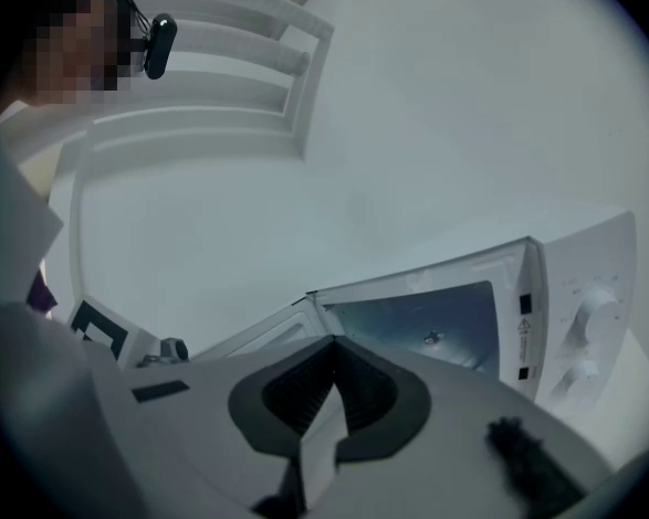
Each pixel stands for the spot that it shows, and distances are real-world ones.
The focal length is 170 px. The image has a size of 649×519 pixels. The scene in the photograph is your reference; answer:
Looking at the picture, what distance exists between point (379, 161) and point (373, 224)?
22.9cm

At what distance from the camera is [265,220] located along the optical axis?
0.593 meters

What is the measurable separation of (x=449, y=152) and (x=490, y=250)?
0.416 meters

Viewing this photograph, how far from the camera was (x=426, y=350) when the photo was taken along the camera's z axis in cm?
29.2

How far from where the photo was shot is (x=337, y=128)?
0.572 m

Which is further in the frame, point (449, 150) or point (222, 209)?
point (222, 209)

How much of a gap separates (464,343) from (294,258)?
22.07 inches

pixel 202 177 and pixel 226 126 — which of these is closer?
pixel 202 177

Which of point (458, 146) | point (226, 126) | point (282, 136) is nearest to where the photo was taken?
point (458, 146)

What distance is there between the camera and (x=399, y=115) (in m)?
0.394

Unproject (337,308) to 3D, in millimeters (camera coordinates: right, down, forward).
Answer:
(28, 105, 349)

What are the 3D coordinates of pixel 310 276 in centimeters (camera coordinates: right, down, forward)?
(-5.5, 6.6, 63.8)

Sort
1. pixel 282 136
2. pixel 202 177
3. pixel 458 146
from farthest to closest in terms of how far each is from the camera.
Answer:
pixel 282 136, pixel 202 177, pixel 458 146

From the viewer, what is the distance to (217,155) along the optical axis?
53.3cm

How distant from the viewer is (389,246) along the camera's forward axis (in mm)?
581

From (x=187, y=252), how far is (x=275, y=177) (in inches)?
17.80

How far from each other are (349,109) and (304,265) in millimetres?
634

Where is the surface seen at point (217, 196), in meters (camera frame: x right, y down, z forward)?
(-0.374, -0.215, 0.508)

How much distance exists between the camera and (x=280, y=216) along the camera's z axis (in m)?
0.630

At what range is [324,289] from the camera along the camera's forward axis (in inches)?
11.78

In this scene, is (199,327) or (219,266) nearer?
(199,327)

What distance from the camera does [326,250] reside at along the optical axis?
28.11 inches

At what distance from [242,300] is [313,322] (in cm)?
28.5
